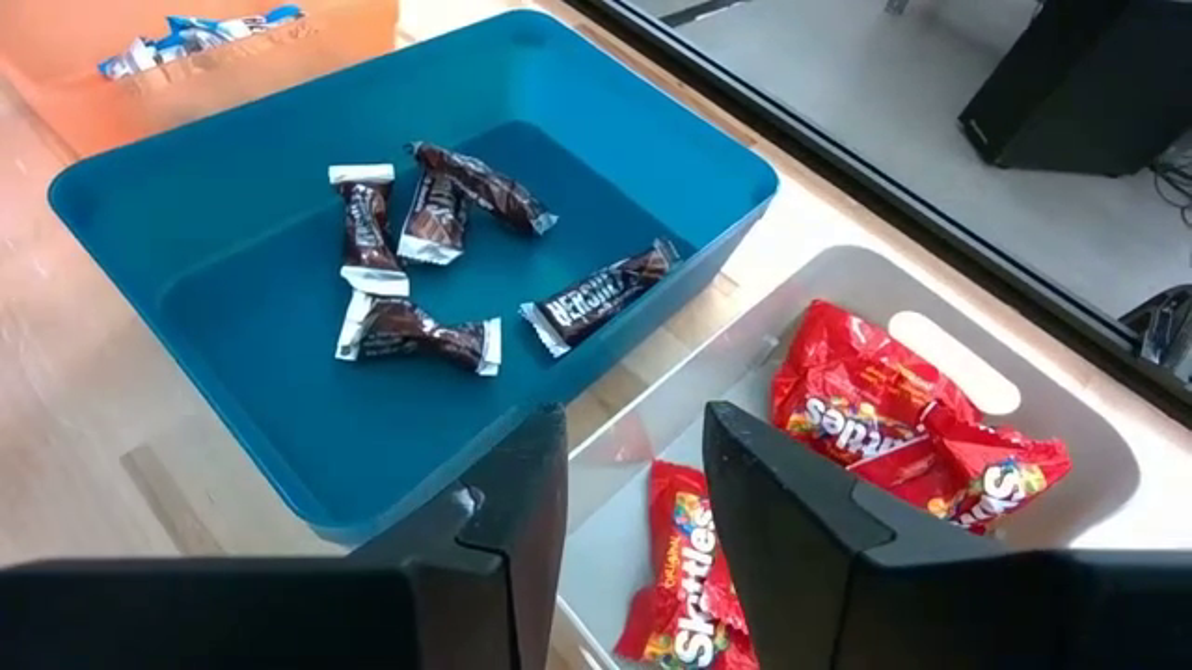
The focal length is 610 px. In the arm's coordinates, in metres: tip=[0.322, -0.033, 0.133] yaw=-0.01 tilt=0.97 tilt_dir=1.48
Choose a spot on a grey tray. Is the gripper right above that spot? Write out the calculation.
Grey tray: at (1099, 438)
Where the gripper would land: (572, 599)
Gap right in the picture ≈ 0.186 m
Gap up in the picture ≈ 0.047 m
Picture right, in the arm's axes = (cos(yaw), sin(yaw)) = (cos(-0.01), sin(-0.01)) = (1.000, -0.010)
Picture up, in the arm's axes = (-sin(yaw), cos(yaw)) = (0.010, 1.000)
Move = gap right * picture right + gap up * picture up = 0.186 * (1.000, -0.010) + 0.047 * (0.010, 1.000) = (0.186, 0.045) m
New position = tip + move = (0.322, -0.033) + (0.186, 0.045) = (0.508, 0.012) m
Distance to move = sqrt(0.186^2 + 0.045^2) = 0.191 m
Lined up (within 0.02 m)? 0.191 >= 0.02, so no
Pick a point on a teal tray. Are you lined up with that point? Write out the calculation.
Teal tray: at (615, 207)
Where the gripper would land: (572, 599)
Gap right in the picture ≈ 0.020 m
Gap up in the picture ≈ 0.216 m
Picture right, in the arm's axes = (cos(yaw), sin(yaw)) = (cos(-0.01), sin(-0.01)) = (1.000, -0.010)
Picture up, in the arm's axes = (-sin(yaw), cos(yaw)) = (0.010, 1.000)
Move = gap right * picture right + gap up * picture up = 0.020 * (1.000, -0.010) + 0.216 * (0.010, 1.000) = (0.022, 0.216) m
New position = tip + move = (0.322, -0.033) + (0.022, 0.216) = (0.344, 0.183) m
Distance to move = sqrt(0.022^2 + 0.216^2) = 0.217 m
Lined up (within 0.02 m)? 0.217 >= 0.02, so no
